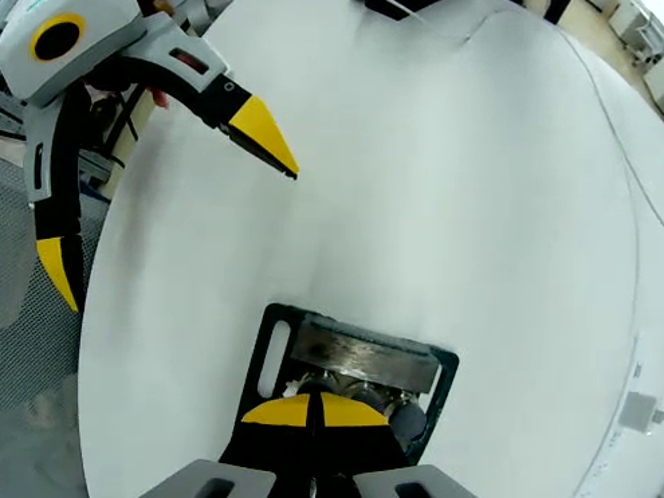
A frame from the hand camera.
**Estimate how far point (154, 333) lies from point (219, 423) in the physical scene.
1. 2.2 cm
2. 1.1 cm
3. 4.4 cm
4. 8.7 cm**
4. 8.7 cm

**Who's closer to the camera, point (258, 31) or point (154, 333)?
1. point (154, 333)
2. point (258, 31)**
1. point (154, 333)

**Can you tell how far point (126, 259) is from the camera?
1. 19.8 cm
2. 11.3 cm**
1. 19.8 cm

**closest to cam between point (215, 79) and point (395, 62)?
1. point (395, 62)
2. point (215, 79)**
2. point (215, 79)

**Give me the depth of point (518, 279).
1. 37.8 cm
2. 78.1 cm
3. 18.3 cm
4. 161.3 cm**
3. 18.3 cm

